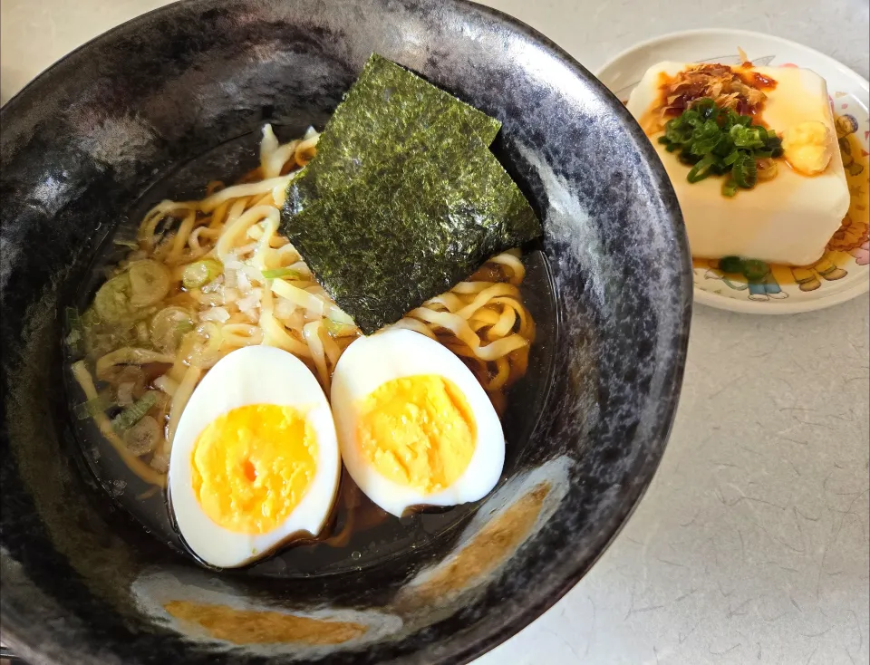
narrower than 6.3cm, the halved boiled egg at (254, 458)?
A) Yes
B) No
A
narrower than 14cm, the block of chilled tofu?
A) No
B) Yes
B
